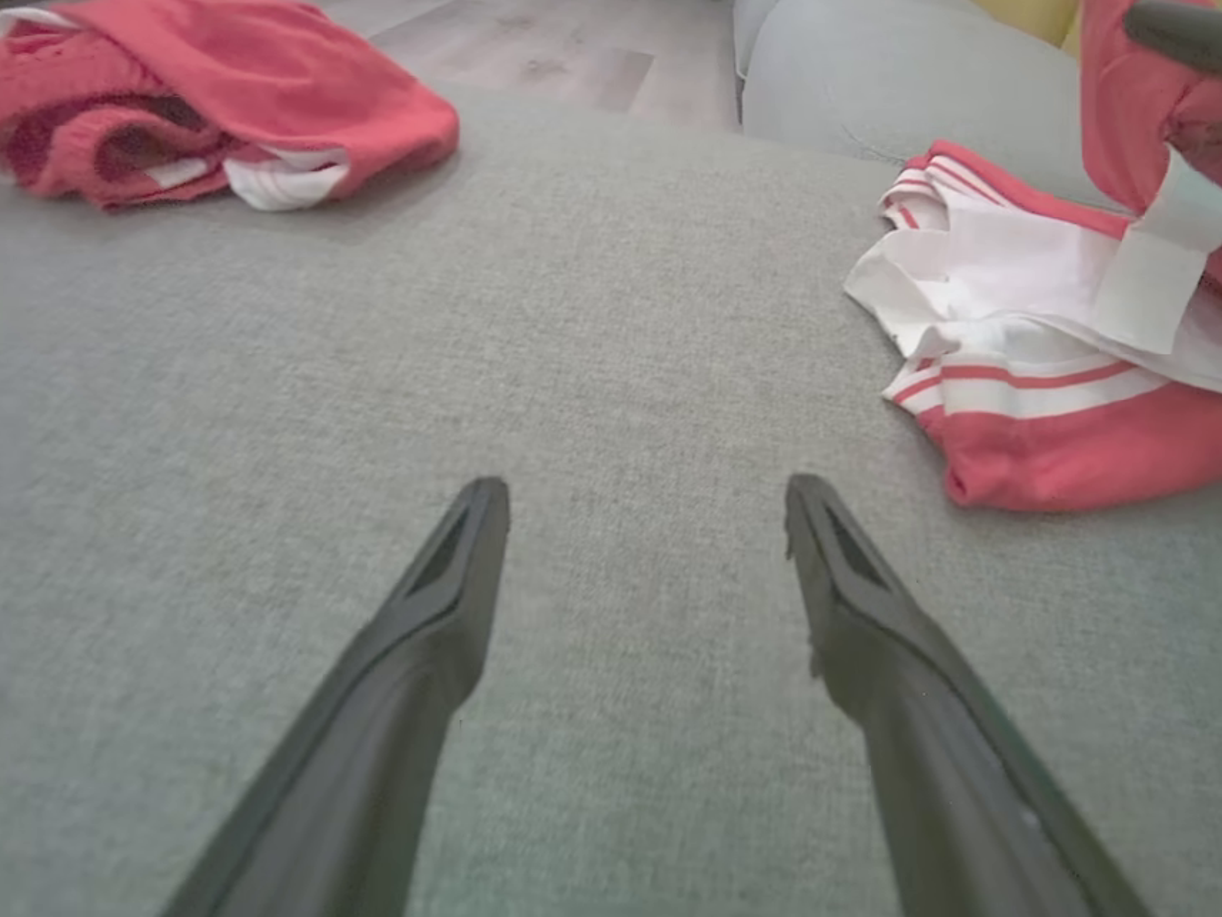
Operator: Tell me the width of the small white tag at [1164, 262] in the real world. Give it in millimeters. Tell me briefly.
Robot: The true width of the small white tag at [1164, 262] is 23 millimeters.
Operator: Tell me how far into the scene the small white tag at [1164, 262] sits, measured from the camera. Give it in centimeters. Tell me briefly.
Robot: The small white tag at [1164, 262] sits 19 centimeters from the camera.
